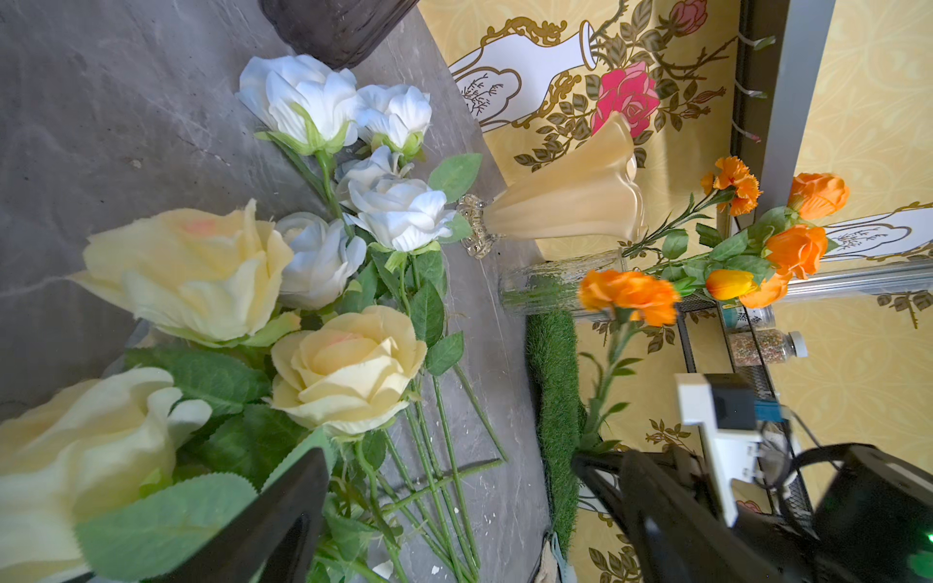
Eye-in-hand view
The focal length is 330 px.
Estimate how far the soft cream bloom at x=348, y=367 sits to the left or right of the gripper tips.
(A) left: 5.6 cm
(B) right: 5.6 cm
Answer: A
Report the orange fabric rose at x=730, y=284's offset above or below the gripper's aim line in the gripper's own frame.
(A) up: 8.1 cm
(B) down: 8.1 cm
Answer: B
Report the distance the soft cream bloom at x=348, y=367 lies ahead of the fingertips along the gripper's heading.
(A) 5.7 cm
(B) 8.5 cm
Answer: A
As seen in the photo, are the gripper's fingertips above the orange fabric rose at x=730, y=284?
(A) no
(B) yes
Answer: A
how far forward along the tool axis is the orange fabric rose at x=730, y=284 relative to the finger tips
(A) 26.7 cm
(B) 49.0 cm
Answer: A
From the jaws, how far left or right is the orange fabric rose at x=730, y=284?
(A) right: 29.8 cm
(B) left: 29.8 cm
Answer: A
